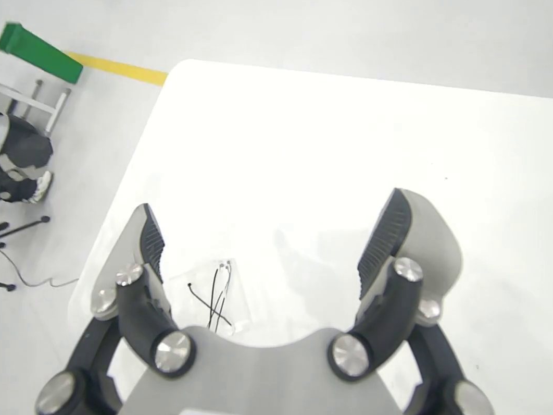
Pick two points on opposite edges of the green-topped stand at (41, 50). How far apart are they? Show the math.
Real size ≈ 21.3 cm
Endpoints: (35, 66), (46, 41)
Size in pixels = √((46 - 35)² + (66 - 41)²) = 27 px
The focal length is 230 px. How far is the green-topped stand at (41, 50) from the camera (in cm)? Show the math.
Depth = focal length × real size / size in pixels = 230 × 21.3 / 27 = 181.4 cm
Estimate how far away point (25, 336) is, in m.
1.641
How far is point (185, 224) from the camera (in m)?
0.385
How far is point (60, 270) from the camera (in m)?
1.619
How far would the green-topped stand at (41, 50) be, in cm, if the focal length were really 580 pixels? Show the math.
Depth = focal length × real size / size in pixels = 580 × 21.3 / 27 = 457.6 cm
